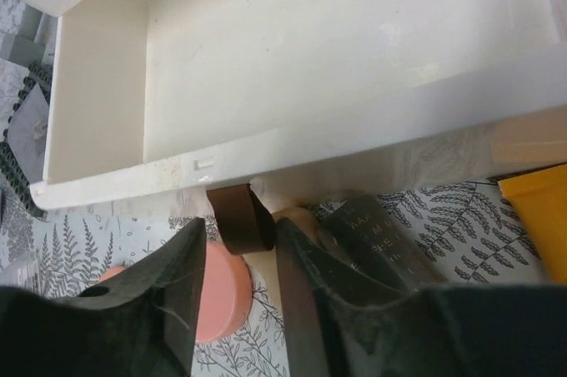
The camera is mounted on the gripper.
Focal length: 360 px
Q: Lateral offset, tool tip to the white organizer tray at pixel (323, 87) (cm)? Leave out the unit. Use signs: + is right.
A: 4.2
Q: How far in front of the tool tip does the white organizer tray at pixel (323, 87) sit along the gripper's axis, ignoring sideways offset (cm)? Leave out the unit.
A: 7.3
